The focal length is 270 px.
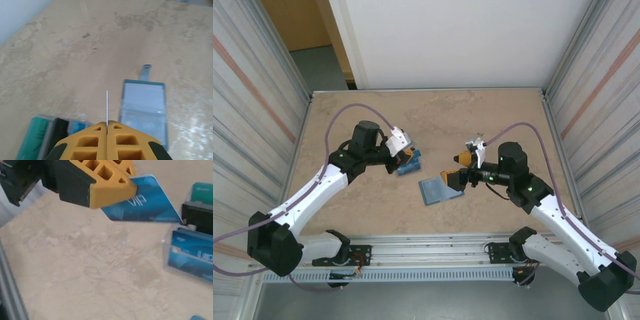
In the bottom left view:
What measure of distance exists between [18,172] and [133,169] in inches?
3.49

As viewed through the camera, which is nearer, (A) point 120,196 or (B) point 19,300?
(A) point 120,196

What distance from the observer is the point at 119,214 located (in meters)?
0.257

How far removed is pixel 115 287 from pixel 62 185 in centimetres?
25.4

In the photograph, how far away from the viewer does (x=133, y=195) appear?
217mm

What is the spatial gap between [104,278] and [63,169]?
28.4cm

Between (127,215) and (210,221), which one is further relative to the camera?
(210,221)

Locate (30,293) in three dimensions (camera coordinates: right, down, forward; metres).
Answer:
(-0.143, 0.100, 0.504)

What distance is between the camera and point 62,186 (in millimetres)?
215

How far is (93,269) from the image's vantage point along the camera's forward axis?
1.559 ft

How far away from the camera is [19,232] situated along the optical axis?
2.156 ft

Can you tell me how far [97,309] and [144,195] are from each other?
25.3 centimetres

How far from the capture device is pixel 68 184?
208 millimetres

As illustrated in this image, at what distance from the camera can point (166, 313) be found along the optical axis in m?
0.371

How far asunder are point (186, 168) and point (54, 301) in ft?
1.183

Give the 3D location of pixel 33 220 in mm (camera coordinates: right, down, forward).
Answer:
(-183, -50, 662)

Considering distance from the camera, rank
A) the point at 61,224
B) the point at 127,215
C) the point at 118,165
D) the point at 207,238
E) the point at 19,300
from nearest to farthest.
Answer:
the point at 118,165 → the point at 127,215 → the point at 207,238 → the point at 19,300 → the point at 61,224

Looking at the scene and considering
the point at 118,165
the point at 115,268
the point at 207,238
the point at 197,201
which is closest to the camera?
the point at 118,165

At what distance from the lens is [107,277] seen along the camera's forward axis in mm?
451

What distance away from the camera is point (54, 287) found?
0.487m

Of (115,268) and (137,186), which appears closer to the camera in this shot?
(137,186)

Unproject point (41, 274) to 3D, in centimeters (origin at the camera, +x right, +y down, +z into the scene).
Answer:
(-12.9, 6.7, 52.5)

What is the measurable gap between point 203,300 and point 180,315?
0.036 meters
